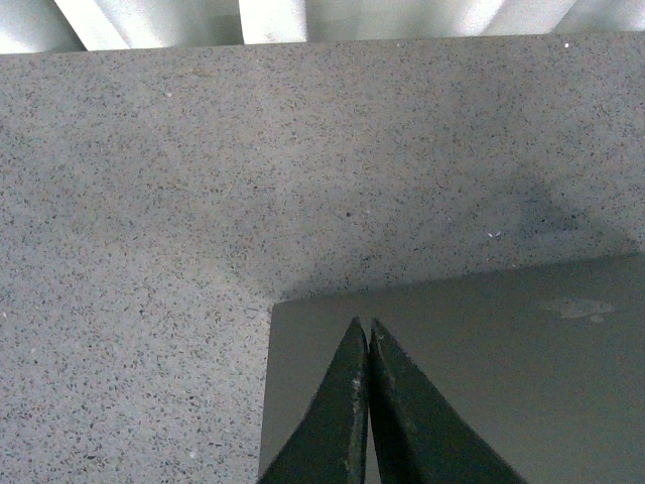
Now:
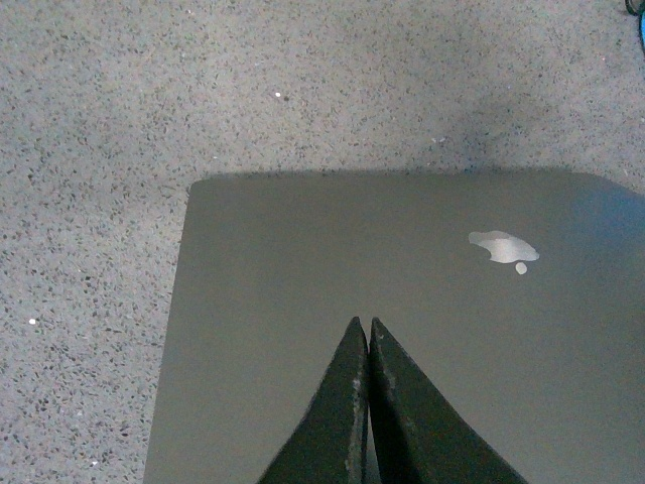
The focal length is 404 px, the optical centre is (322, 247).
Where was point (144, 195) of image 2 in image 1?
[232, 318]
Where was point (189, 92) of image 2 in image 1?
[263, 220]
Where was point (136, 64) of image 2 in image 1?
[218, 201]
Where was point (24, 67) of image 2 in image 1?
[132, 218]
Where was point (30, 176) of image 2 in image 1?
[141, 311]
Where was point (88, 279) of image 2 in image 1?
[191, 399]
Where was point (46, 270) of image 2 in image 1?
[158, 393]
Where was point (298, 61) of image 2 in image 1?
[356, 177]
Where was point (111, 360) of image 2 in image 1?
[215, 472]
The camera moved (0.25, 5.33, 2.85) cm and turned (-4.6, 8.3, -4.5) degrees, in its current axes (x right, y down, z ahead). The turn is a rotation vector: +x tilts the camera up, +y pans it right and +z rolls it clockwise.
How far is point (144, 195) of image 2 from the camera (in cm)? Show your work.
Match in image 1: (232, 318)
Lens distortion: small
Corrected for the turn = (232, 318) rotated by (4.6, -8.3, 4.5) degrees = (165, 278)
Disparity in y = 278 - 195 = 83 px
Pixels from centre = 278 - 247 = 31 px
Depth = (focal length * move down - pixels from centre * move ahead) / disparity = (404 * 5.33 - 31 * 2.85) / 83 = (2153.32 - 88.35) / 83 = 2064.97 / 83 = 24.9 cm
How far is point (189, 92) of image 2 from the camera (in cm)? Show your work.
Match in image 1: (263, 220)
Lens distortion: small
Corrected for the turn = (263, 220) rotated by (4.6, -8.3, 4.5) degrees = (204, 179)
Disparity in y = 179 - 92 = 87 px
Pixels from centre = 179 - 247 = -68 px
Depth = (focal length * move down - pixels from centre * move ahead) / disparity = (404 * 5.33 - (-68) * 2.85) / 87 = (2153.32 - (-193.8)) / 87 = 2347.12 / 87 = 27.0 cm
